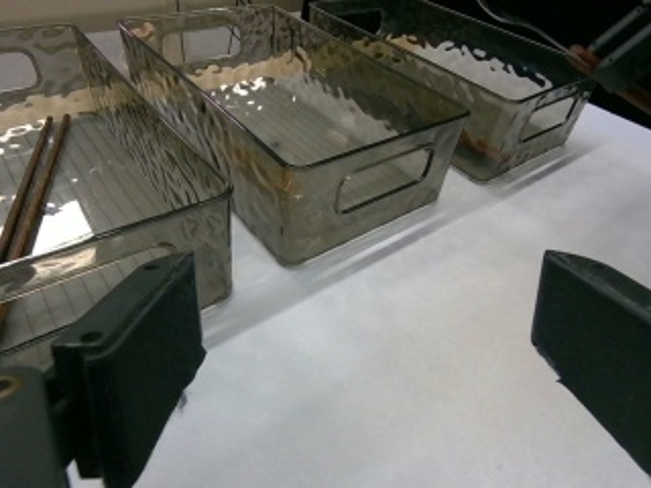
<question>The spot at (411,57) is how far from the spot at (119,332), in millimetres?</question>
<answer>Roughly 375 millimetres in a straight line.</answer>
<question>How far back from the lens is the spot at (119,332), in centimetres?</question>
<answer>It's roughly 6.8 centimetres from the lens.</answer>
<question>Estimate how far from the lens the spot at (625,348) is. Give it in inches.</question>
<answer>Roughly 2.8 inches.</answer>
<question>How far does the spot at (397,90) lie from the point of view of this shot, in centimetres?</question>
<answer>Around 34.8 centimetres.</answer>
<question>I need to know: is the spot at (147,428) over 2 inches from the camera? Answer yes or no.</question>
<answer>yes</answer>
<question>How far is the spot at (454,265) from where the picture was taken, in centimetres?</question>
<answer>The camera is 30.0 centimetres from the spot at (454,265).</answer>
